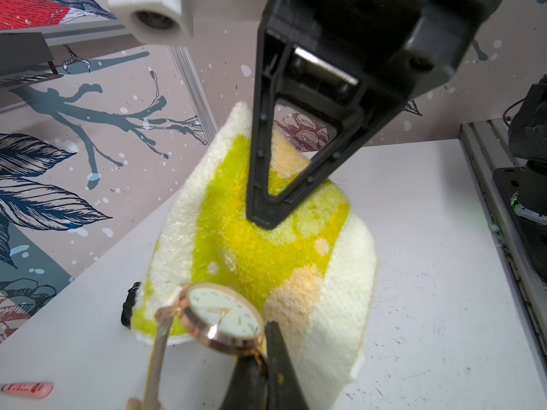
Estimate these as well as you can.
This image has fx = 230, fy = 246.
**Question:** How far does pixel 152,275 lie from the point of view of this shot? (Unit: metres) Return JSON.
**Answer:** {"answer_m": 0.116}

**Question:** Range to pixel 535,283? (Unit: metres) Return JSON.
**Answer:** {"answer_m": 0.252}

**Question:** i need the depth for pixel 121,341
(Unit: metres) Return JSON.
**Answer:** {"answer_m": 0.328}

**Question:** Using depth, how far is pixel 243,190 from pixel 535,283? (Unit: metres) Return JSON.
**Answer:** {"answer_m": 0.326}

**Question:** Estimate how far from the lens pixel 320,92 is. (Unit: metres) Return JSON.
**Answer:** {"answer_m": 0.098}

**Question:** Checking: how far is pixel 527,347 from my camera right now? (Unit: metres) Return JSON.
**Answer:** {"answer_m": 0.217}

**Question:** Who's closer to the camera, pixel 520,307 or pixel 243,190? Return JSON.
**Answer:** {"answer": "pixel 243,190"}

